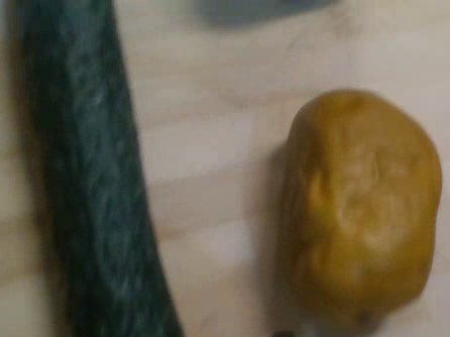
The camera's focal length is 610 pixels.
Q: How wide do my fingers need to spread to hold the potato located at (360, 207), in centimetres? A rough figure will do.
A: I'd put it at 6 centimetres.
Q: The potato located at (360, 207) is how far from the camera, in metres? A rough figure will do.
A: Around 0.21 metres.
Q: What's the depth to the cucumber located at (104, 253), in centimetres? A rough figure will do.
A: Around 21 centimetres.
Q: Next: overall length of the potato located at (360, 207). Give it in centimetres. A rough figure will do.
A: close to 10 centimetres
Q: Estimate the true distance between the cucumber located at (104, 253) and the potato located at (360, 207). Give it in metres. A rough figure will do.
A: They're about 0.09 metres apart.
